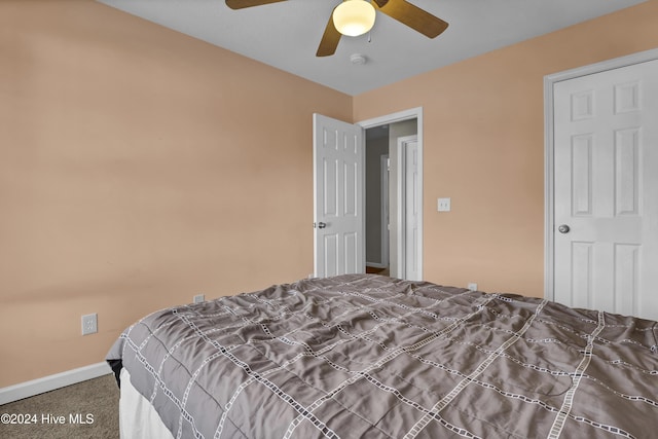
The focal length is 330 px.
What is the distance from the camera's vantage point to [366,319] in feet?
4.26

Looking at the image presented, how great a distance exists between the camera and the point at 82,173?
6.94 ft

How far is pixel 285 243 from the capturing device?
325cm

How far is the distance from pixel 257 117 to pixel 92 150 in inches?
53.2

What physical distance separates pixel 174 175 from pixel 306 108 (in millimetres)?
1569

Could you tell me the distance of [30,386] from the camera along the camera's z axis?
1.95 m

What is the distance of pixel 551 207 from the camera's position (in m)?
2.52

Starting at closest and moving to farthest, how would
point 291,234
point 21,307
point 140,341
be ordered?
point 140,341 → point 21,307 → point 291,234

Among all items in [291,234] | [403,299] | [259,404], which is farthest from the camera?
[291,234]

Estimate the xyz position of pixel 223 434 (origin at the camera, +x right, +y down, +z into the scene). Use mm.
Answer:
(-250, 510, 778)

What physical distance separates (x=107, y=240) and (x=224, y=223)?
86 cm

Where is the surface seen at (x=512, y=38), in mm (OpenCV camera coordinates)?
(1457, -1436, 2605)

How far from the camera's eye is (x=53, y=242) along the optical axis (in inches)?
79.7

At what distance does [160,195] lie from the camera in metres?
2.46

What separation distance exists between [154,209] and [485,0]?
106 inches

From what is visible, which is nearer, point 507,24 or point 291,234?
point 507,24

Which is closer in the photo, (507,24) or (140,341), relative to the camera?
(140,341)

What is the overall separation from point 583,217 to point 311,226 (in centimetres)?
231

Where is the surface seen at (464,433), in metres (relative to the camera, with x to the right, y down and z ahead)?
(0.26, 0.41, 0.63)

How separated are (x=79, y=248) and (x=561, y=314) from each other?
2670 millimetres

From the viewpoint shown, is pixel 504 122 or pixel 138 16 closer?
pixel 138 16

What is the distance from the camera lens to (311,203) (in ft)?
11.4

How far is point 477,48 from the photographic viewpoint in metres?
2.77
